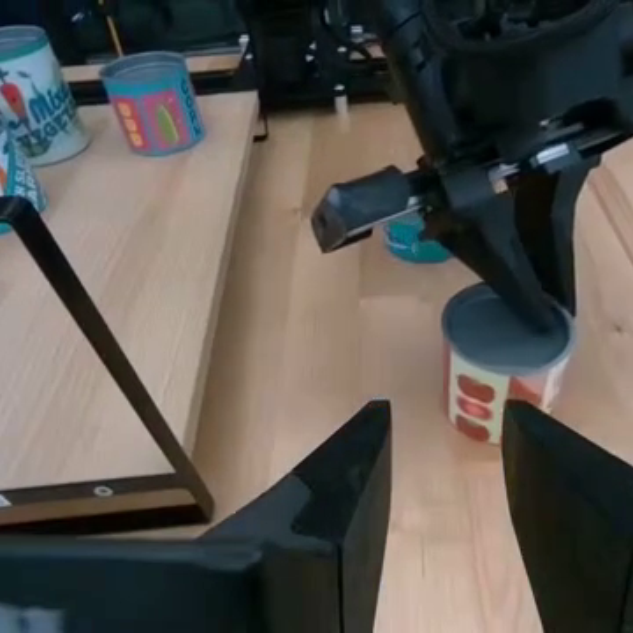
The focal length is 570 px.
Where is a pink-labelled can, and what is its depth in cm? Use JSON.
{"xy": [505, 359], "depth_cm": 25.9}
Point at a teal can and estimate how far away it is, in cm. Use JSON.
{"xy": [405, 245], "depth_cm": 40.1}
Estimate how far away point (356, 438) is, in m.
0.087
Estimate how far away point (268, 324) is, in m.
0.369
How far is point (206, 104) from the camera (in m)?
0.524
